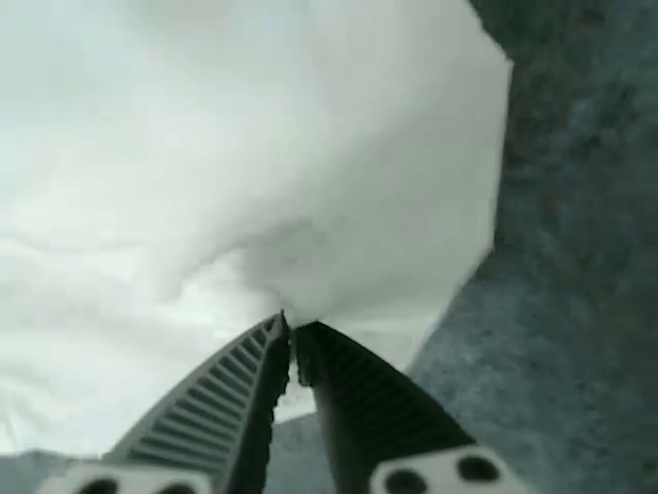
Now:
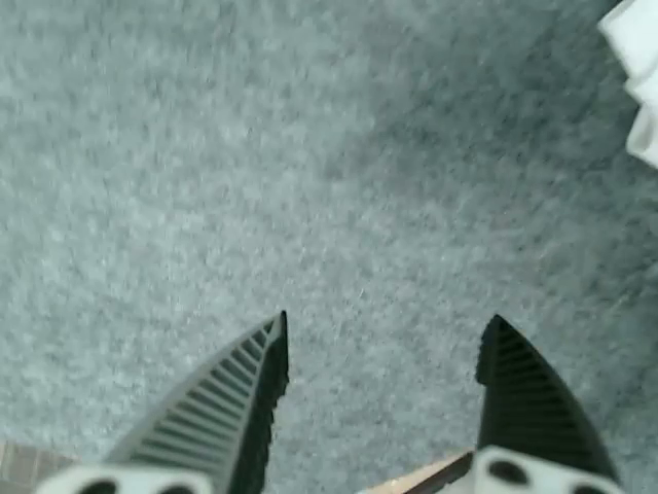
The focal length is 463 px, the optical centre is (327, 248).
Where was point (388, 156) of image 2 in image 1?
[483, 388]
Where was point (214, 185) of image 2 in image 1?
hidden
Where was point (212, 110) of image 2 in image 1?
hidden
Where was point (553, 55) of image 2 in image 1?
out of view
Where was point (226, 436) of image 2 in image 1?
on the gripper
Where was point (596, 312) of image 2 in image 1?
out of view
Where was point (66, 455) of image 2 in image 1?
out of view
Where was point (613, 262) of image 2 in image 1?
out of view
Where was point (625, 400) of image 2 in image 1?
out of view
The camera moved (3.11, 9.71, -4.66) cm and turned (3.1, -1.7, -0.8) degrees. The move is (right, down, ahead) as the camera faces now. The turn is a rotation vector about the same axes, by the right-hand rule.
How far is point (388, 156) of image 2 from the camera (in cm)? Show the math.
Same point in image 1: (483, 388)
Lens distortion: small
Corrected for the turn = (483, 388) rotated by (-3.1, 1.7, 0.8) degrees = (499, 420)
Disparity in y = 420 - 156 = 264 px
Pixels from centre = 420 - 248 = 172 px
Depth = (focal length × move down - pixels from centre × move ahead) / disparity = (463 × 9.71 - 172 × (-4.66)) / 264 = (4495.73 - (-801.52)) / 264 = 5297.25 / 264 = 20.1 cm
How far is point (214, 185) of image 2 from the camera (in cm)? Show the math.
Same point in image 1: hidden, so can't triangulate
Estimated depth ≈ 20.7 cm
